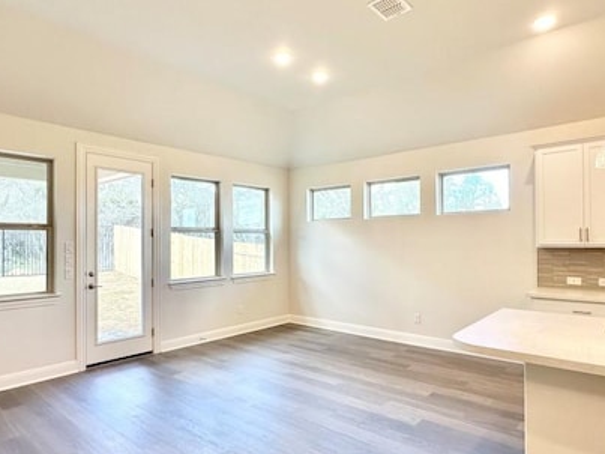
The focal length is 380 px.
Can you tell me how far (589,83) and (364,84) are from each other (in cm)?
223

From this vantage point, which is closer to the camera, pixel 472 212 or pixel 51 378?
pixel 51 378

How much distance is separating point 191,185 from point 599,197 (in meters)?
4.83

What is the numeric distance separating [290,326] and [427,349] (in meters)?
2.27

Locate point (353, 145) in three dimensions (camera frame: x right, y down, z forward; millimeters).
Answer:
(744, -1194, 5656)

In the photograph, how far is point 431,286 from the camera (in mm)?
5107

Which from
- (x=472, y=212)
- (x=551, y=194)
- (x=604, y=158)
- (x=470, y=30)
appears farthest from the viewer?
(x=472, y=212)

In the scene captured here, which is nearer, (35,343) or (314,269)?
(35,343)

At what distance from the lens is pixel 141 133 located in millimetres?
4621

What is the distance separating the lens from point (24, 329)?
377cm

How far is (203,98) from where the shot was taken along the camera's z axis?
4.68 metres

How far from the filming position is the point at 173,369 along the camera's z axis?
4188mm

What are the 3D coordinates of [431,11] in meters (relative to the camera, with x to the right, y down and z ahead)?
(1.05, -1.75, 3.18)

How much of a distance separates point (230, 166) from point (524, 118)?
388cm

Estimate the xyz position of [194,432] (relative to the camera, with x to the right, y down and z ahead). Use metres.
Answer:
(-0.82, 1.56, 2.80)

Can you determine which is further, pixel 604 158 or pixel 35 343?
pixel 35 343

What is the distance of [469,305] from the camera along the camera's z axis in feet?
15.7

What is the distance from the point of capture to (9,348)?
144 inches

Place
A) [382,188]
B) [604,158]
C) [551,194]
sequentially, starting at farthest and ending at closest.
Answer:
[382,188] > [551,194] > [604,158]

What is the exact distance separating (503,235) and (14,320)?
5.45m

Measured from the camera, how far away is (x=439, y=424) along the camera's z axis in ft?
9.53

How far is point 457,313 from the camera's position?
16.0ft

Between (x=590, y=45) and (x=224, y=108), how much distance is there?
12.7ft
